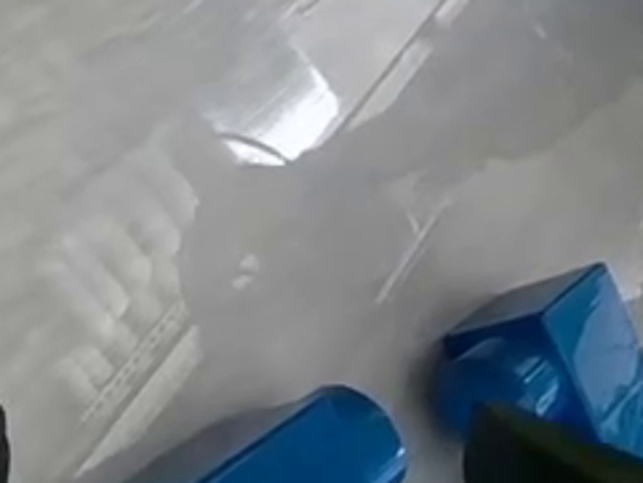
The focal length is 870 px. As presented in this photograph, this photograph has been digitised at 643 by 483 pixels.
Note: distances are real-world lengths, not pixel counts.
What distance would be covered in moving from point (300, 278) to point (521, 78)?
14.6 centimetres

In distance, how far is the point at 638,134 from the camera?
0.376 metres

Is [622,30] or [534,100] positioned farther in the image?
[622,30]

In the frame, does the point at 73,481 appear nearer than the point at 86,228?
Yes

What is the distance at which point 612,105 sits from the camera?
14.46 inches

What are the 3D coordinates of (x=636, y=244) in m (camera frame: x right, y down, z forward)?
(0.112, 0.002, 0.346)

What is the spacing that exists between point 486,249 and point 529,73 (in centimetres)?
8.5

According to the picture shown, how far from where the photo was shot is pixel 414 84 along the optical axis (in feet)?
0.907

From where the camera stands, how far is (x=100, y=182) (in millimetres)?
180

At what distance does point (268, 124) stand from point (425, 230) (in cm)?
6.0

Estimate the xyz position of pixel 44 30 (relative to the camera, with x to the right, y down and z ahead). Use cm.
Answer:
(-6.0, -4.6, 18.2)

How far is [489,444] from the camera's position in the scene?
105 mm

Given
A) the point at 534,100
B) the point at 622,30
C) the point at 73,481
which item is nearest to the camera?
the point at 73,481

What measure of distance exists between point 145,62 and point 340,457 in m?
0.101

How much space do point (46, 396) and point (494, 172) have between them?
0.180 metres

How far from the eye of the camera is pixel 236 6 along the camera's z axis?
229 mm

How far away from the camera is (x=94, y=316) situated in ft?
0.554

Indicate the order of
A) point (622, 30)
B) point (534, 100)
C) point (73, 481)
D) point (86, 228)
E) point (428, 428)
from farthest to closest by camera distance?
point (622, 30)
point (534, 100)
point (428, 428)
point (86, 228)
point (73, 481)

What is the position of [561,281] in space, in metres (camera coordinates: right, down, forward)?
(0.063, 0.011, 0.251)

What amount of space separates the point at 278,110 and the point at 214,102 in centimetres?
2.2

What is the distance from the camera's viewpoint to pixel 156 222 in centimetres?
18.8

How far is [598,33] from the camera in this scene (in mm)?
379

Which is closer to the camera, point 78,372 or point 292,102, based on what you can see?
point 78,372
